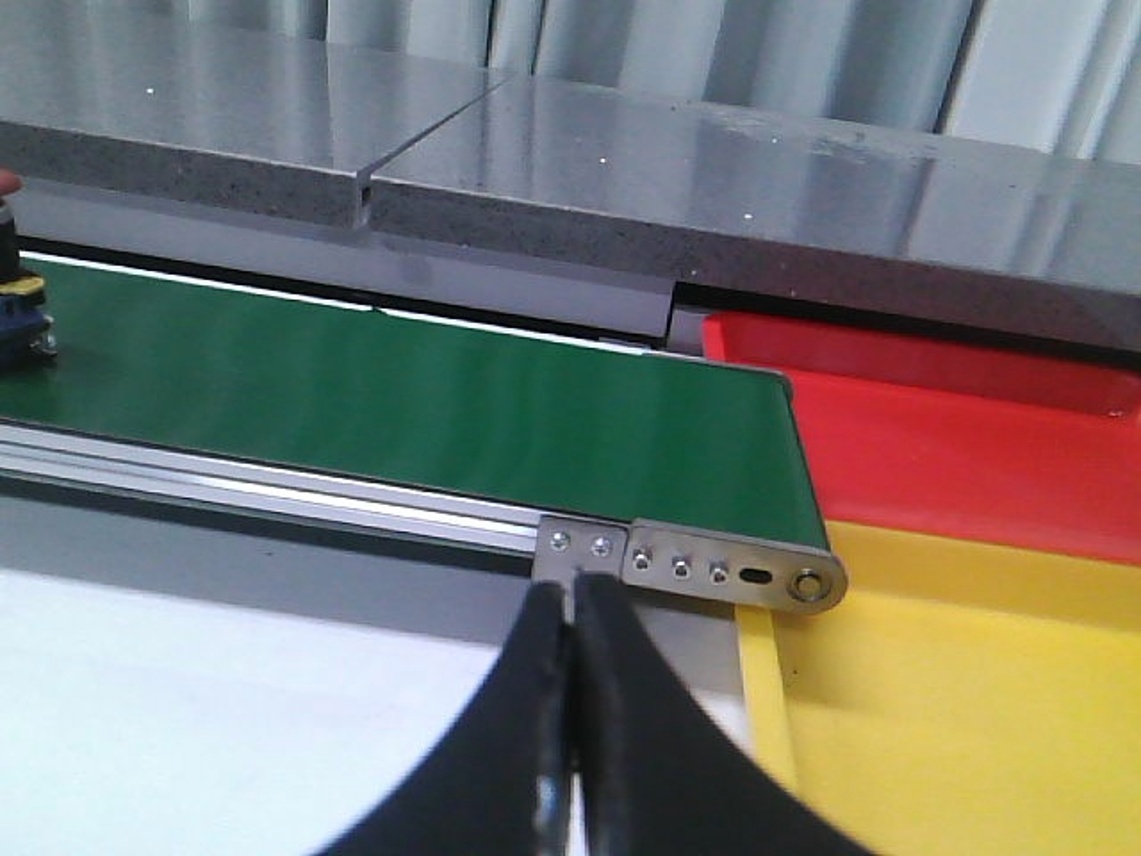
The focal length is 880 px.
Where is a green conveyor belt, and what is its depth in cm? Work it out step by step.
Location: (557, 427)
Edges: (61, 345), (804, 464)
Size in the image = √((804 − 61)² + (464 − 345)²) = 752 px
Actual size ≈ 32.7 cm
Depth = focal length × actual size ÷ size in the image = 880 × 32.7 ÷ 752 = 38.3 cm
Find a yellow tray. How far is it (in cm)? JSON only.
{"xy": [952, 712], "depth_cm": 34.9}
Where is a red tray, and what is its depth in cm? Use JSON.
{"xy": [940, 437], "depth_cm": 56.2}
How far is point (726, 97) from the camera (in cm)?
120.7
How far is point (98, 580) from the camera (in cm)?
36.3
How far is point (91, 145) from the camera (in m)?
0.61
